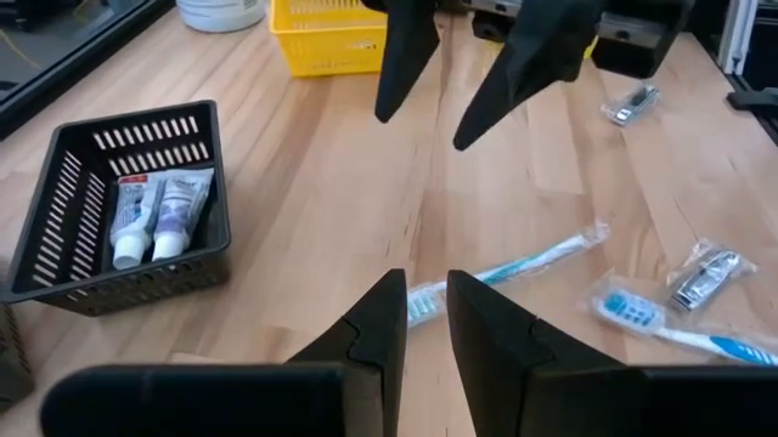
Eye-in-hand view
> Stitching this image onto the left end of a panorama, would the white toothpaste tube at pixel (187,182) sit nearer the stitch line than the far edge?
A) yes B) no
B
> If the gripper moves right in the camera's view, relative to the white toothpaste tube is it heading toward it or away from it?
A) toward it B) away from it
B
> Facing the same way as the lens, would the black basket at pixel (154,140) be off to your right or left?
A) right B) left
B
